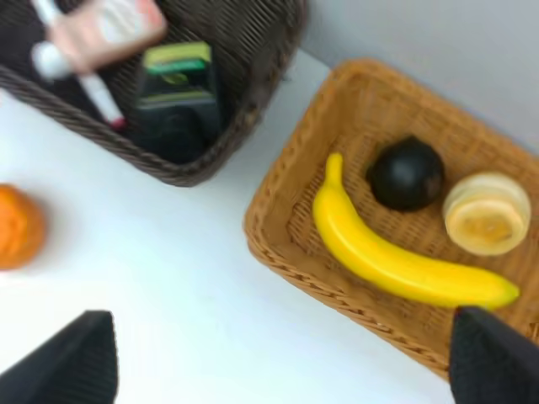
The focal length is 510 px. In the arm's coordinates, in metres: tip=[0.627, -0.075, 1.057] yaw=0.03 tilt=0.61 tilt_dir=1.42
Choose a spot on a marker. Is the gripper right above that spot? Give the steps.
Marker: at (102, 99)
Where the gripper would land: (225, 320)
Gap right in the picture ≈ -0.110 m
Gap up in the picture ≈ 0.187 m
Picture right, in the arm's axes = (cos(yaw), sin(yaw)) = (cos(0.03), sin(0.03)) = (1.000, 0.030)
Picture up, in the arm's axes = (-sin(yaw), cos(yaw)) = (-0.030, 1.000)
Move = gap right × picture right + gap up × picture up = -0.110 × (1.000, 0.030) + 0.187 × (-0.030, 1.000) = (-0.116, 0.184) m
New position = tip + move = (0.627, -0.075) + (-0.116, 0.184) = (0.511, 0.109) m
Distance to move = √((-0.116)² + 0.184²) = 0.218 m
Lined up (within 0.02 m)? 0.218 ≥ 0.02, so no
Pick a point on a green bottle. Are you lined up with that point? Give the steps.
Green bottle: at (178, 93)
Where the gripper would land: (225, 320)
Gap right in the picture ≈ -0.045 m
Gap up in the picture ≈ 0.179 m
Picture right, in the arm's axes = (cos(yaw), sin(yaw)) = (cos(0.03), sin(0.03)) = (1.000, 0.030)
Picture up, in the arm's axes = (-sin(yaw), cos(yaw)) = (-0.030, 1.000)
Move = gap right × picture right + gap up × picture up = -0.045 × (1.000, 0.030) + 0.179 × (-0.030, 1.000) = (-0.050, 0.178) m
New position = tip + move = (0.627, -0.075) + (-0.050, 0.178) = (0.577, 0.103) m
Distance to move = √((-0.050)² + 0.178²) = 0.185 m
Lined up (within 0.02 m)? 0.185 ≥ 0.02, so no
